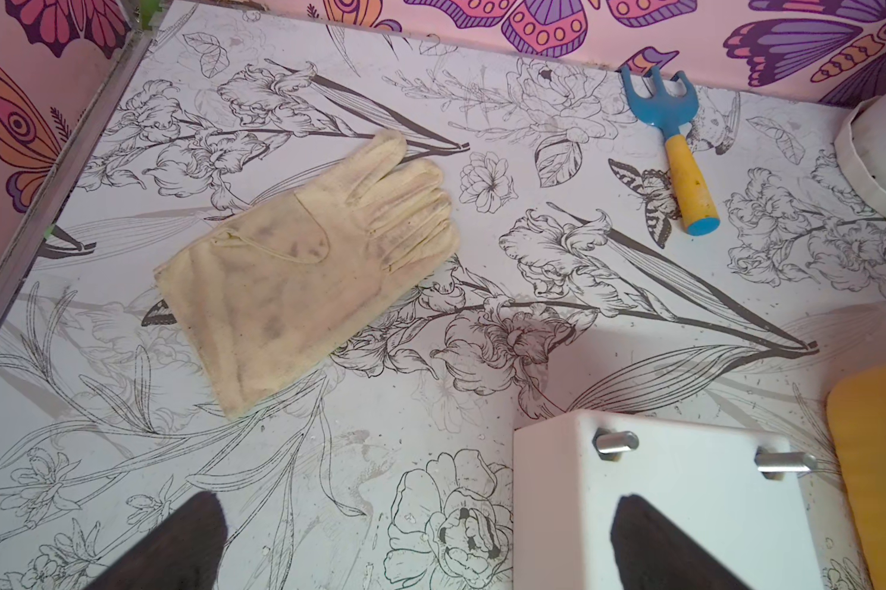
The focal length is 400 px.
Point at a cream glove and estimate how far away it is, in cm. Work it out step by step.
Position in the image: (299, 271)
Opposite edges: (193, 345), (442, 178)
Apparent size = √((442 - 193)² + (345 - 178)²) = 300 px
True size ≈ 23.2 cm
Distance from the camera = focal length · true size / apparent size = 400 · 23.2 / 300 = 30.9 cm
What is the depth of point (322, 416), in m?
0.288
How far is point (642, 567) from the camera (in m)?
0.084
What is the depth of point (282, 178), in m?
0.360
